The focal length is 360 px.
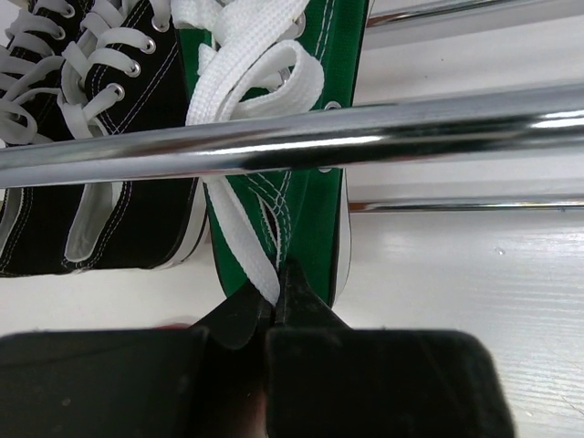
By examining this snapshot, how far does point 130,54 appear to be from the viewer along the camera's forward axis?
0.648 ft

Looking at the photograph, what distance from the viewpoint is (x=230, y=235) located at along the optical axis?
108 millimetres

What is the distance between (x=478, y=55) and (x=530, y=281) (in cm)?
14.3

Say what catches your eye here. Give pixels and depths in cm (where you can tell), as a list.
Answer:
- green canvas sneaker [318, 219]: 13.9 cm
- black sneaker [109, 182]
- silver rod [382, 128]: 6.3 cm

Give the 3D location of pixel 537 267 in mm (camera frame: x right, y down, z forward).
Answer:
(143, 26, 208)

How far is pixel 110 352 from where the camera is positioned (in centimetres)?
3.3

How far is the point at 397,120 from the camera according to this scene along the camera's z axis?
6.2 centimetres

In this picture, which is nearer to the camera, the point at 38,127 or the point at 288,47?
the point at 288,47

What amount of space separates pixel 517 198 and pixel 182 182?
20.1 centimetres

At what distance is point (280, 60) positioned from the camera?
0.099 m

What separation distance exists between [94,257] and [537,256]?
0.250 meters

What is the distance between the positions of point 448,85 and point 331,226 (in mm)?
149

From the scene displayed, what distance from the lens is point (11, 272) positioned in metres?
0.216

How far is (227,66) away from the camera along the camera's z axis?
9.5cm

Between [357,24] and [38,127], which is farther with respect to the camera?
[38,127]

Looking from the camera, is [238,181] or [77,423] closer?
[77,423]

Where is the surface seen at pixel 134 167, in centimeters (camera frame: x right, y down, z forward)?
(-3.5, -1.2, 7.8)

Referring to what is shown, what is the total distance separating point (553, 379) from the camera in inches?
8.03
